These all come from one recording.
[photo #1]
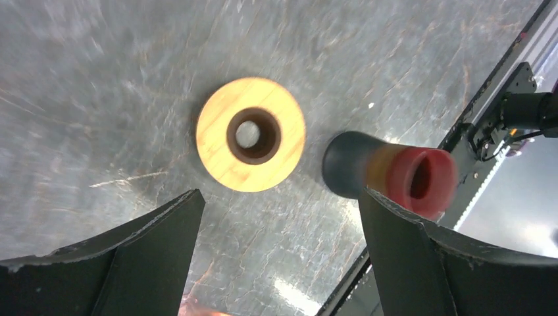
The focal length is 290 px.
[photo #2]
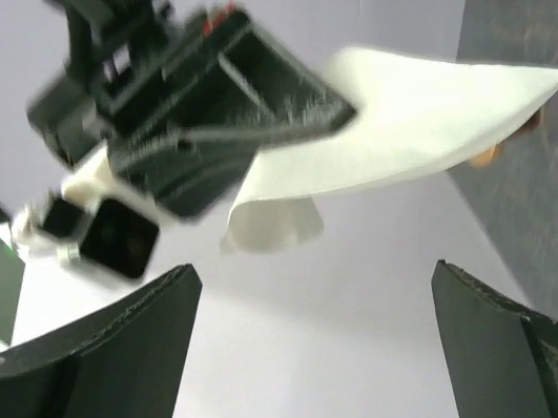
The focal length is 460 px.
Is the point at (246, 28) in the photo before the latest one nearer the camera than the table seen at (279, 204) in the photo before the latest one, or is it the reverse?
The point at (246, 28) in the photo before the latest one.
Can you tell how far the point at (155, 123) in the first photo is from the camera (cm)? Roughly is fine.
Roughly 28cm.
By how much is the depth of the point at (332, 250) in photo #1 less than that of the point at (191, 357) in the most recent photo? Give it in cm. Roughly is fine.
42cm.
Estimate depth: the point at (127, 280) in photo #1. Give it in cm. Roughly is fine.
Roughly 8cm.
